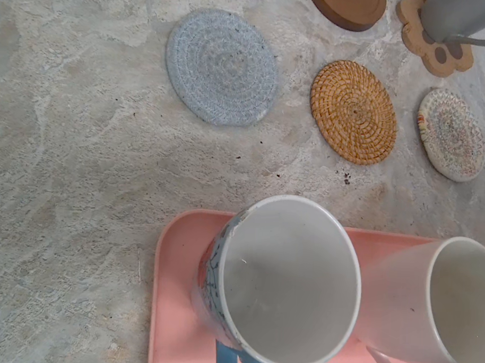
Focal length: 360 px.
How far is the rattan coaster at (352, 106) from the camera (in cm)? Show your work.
Actual span ≈ 10.8 cm
Edges: (331, 63), (377, 162)
Span in the image = √((377 − 331)² + (162 − 63)²) = 109 px
Depth = focal length × actual span ÷ span in the image = 360 × 10.8 ÷ 109 = 35.7 cm
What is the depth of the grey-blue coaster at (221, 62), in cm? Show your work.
Actual span ≈ 10.5 cm
Edges: (187, 15), (257, 121)
Span in the image = √((257 − 187)² + (121 − 15)²) = 127 px
Depth = focal length × actual span ÷ span in the image = 360 × 10.5 ÷ 127 = 29.8 cm
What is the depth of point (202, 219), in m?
0.28
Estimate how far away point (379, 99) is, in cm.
39.0
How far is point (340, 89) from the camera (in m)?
0.37
